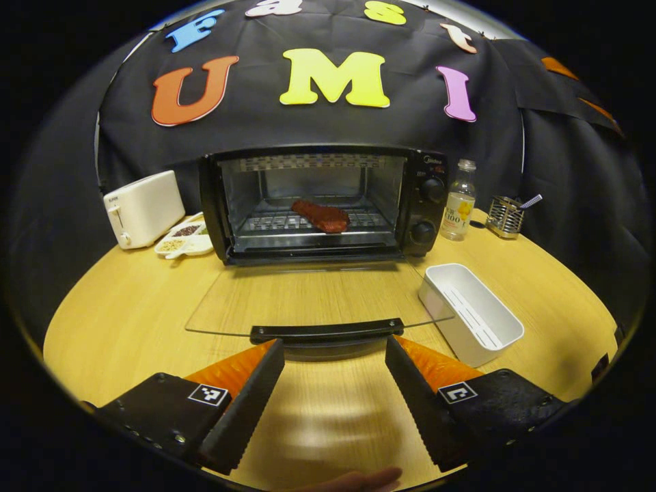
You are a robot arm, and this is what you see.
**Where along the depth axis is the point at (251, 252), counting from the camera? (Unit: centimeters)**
30.8

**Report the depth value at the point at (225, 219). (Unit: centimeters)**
27.8

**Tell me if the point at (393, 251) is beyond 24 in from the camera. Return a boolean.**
False

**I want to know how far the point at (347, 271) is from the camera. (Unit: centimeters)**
31.9

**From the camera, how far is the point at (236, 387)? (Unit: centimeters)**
7.6

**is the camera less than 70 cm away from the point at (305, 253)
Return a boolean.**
True

